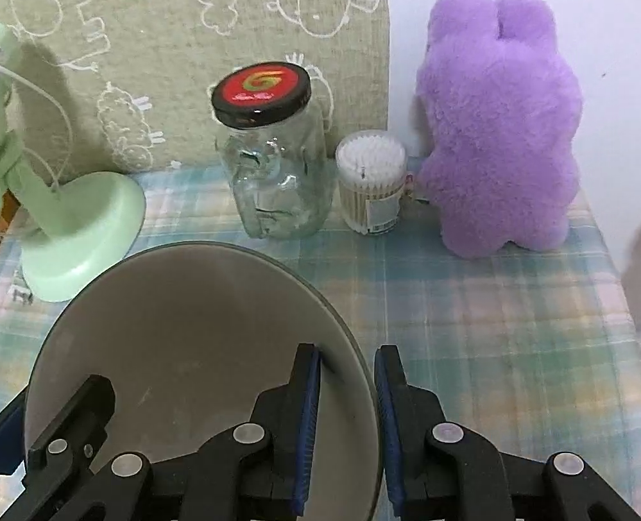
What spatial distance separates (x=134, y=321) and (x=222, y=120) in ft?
0.548

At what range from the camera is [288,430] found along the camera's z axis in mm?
81

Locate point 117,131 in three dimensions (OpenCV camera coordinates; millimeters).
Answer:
(-237, -148, 398)

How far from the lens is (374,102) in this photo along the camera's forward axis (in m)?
0.366

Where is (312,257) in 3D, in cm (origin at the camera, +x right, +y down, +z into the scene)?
(-0.7, -0.2, 34.4)

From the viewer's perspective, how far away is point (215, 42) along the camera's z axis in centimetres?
31.5

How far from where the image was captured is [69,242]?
361 millimetres

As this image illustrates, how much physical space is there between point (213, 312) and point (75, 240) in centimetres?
31.2

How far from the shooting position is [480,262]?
324mm

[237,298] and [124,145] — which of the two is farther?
[124,145]

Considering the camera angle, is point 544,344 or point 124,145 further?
point 124,145

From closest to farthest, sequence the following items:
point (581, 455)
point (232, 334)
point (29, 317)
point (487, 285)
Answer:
point (232, 334)
point (581, 455)
point (487, 285)
point (29, 317)

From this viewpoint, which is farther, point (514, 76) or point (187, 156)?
point (187, 156)

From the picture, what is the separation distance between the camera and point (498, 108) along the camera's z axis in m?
0.250

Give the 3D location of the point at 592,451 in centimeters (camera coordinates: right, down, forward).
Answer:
(20.0, 14.4, 21.8)

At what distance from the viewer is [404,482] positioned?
69 millimetres

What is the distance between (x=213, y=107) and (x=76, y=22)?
21.2 cm

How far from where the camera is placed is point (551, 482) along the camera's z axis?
0.059 m

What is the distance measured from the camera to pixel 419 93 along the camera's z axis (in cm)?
29.5

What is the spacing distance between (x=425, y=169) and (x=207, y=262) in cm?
22.6

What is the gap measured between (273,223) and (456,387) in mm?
196

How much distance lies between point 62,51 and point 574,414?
573 millimetres

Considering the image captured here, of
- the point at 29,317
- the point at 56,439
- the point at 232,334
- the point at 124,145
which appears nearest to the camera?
the point at 56,439
